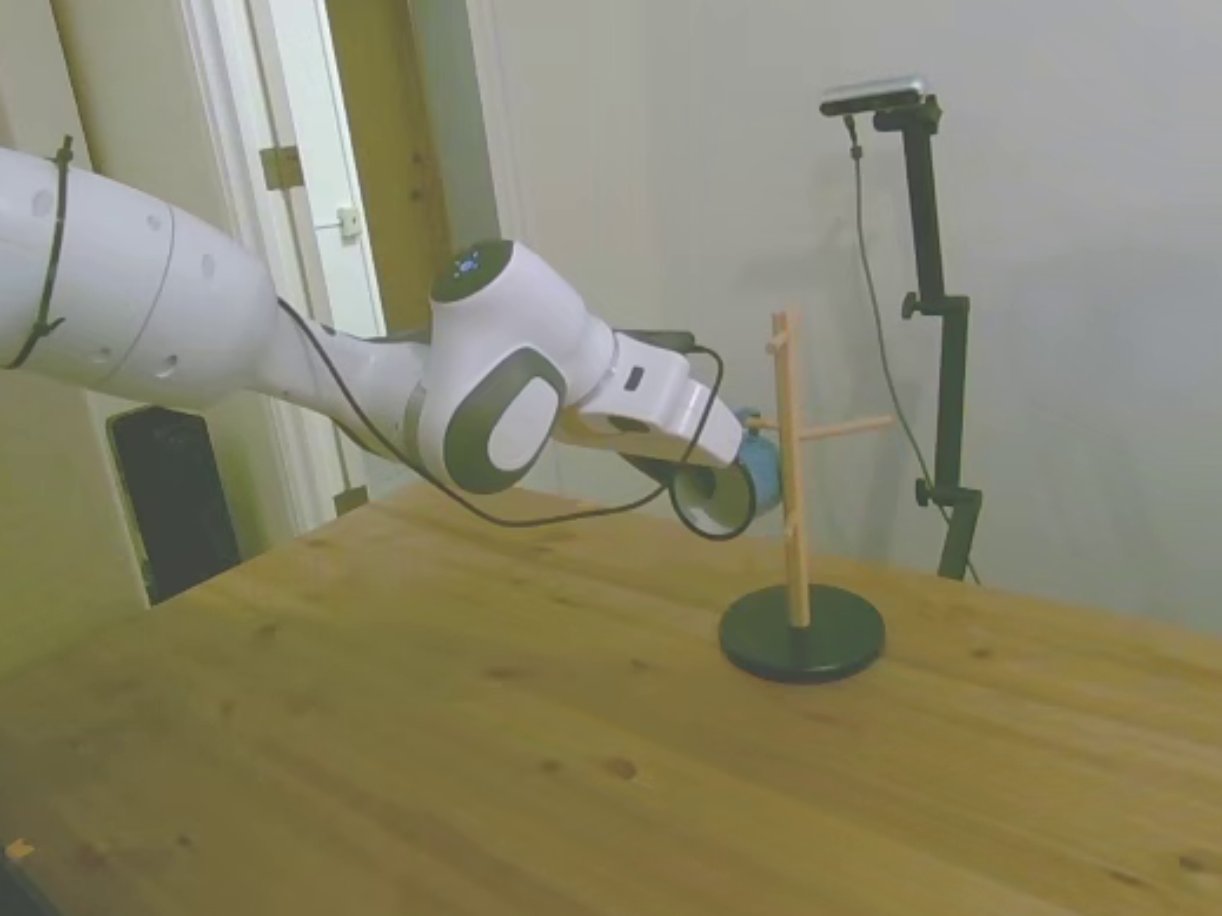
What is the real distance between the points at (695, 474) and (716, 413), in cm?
10.8
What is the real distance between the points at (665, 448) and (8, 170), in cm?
50.1
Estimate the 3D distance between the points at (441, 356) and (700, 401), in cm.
20.6
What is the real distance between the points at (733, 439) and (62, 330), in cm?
47.9
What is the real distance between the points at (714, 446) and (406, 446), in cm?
23.7
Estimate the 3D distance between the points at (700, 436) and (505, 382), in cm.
16.9
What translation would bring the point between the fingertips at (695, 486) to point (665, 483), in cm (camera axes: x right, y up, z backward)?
-2.9, 0.3, 0.2
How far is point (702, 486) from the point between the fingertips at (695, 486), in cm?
4.2
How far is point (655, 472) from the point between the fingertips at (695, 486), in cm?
4.5
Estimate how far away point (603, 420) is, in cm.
71.4
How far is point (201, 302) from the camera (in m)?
0.48
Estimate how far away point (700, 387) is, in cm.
71.9
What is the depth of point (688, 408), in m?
0.71
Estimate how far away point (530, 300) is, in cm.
64.6
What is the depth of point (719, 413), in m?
0.72
